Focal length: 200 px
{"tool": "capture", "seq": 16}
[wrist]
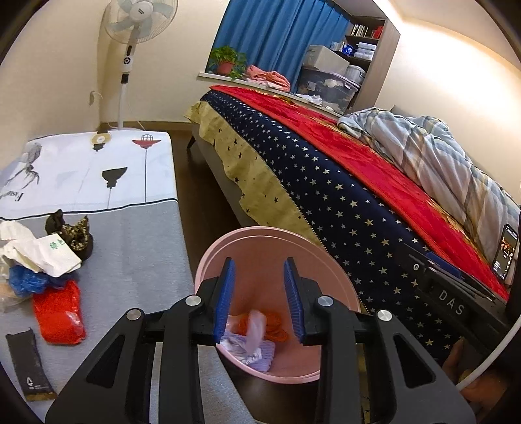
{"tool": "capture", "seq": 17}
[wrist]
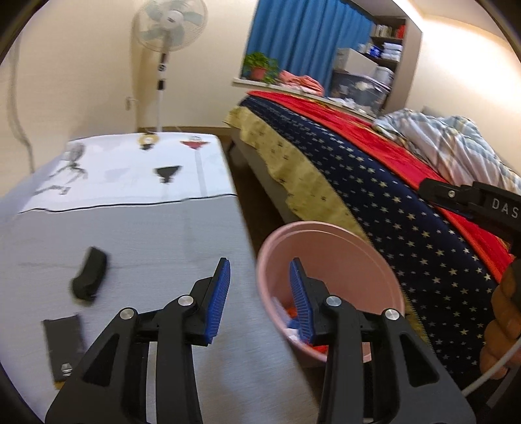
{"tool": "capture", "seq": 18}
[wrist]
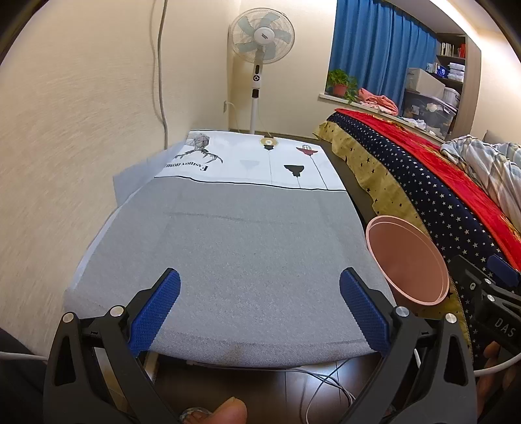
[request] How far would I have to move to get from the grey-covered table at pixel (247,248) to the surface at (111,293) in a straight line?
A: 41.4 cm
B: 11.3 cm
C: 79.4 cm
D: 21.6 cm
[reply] D
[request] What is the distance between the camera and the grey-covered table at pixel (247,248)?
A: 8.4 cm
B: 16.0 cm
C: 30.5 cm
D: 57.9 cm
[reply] C
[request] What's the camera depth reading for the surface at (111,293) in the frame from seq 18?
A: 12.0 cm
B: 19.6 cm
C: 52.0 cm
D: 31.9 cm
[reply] B
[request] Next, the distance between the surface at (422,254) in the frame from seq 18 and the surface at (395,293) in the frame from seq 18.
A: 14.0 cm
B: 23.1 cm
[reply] B
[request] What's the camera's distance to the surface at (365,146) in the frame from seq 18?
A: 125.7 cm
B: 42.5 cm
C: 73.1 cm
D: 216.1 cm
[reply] C
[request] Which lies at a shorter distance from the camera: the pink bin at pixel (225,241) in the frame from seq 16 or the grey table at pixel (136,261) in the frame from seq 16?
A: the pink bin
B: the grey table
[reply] B
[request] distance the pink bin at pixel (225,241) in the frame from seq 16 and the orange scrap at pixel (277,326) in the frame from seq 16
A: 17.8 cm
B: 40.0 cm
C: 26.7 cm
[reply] C
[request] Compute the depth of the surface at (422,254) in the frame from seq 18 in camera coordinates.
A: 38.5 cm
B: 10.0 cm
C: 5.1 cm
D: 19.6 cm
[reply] A
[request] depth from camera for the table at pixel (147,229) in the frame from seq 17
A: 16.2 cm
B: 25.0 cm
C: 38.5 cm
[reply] B
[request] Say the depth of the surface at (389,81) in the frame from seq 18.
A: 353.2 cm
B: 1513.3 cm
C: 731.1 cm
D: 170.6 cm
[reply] D
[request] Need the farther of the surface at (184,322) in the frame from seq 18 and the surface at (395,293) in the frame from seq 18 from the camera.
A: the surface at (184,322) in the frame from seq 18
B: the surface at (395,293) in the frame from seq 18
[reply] B
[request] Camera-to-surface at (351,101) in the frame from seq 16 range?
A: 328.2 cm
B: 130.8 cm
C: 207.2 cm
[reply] C
